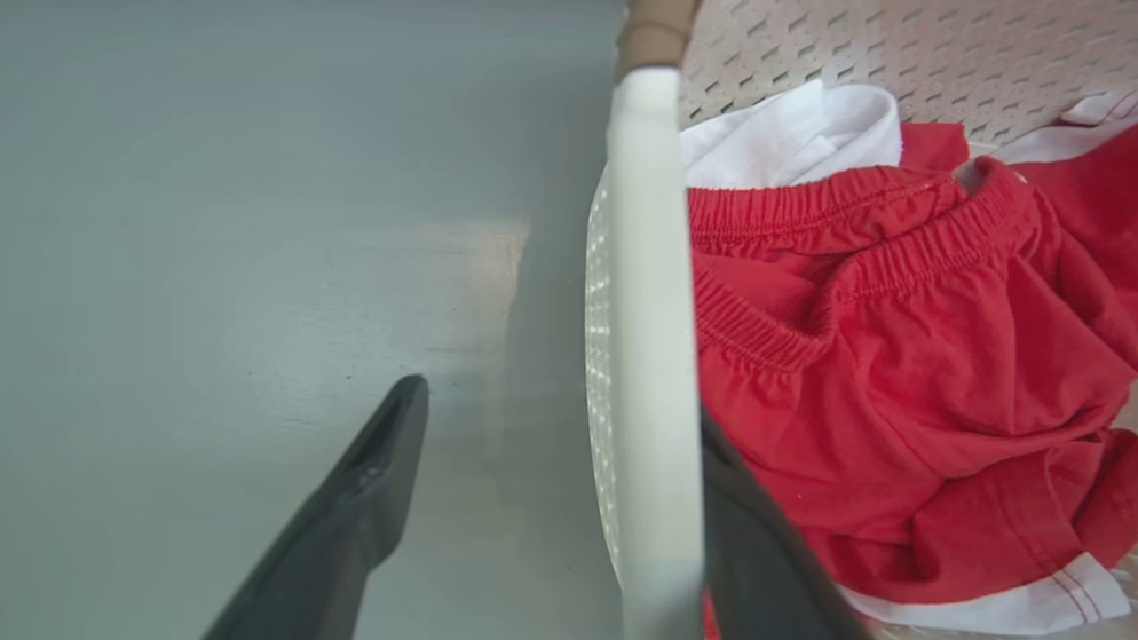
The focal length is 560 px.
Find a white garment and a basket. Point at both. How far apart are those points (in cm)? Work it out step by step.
White garment: pixel (815, 132), depth ≈ 19.0 cm
Basket: pixel (993, 25), depth ≈ 15.5 cm
Gap across the image ≈ 4.1 cm
Depth gap = 19.0 − 15.5 = 3.5 cm
Distance = √(gap across the image² + depth gap²) = √(4.1² + 3.5²) = 5.4 cm
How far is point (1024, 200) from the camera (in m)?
0.18
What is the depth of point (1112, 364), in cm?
18.0
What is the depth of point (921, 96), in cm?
19.4
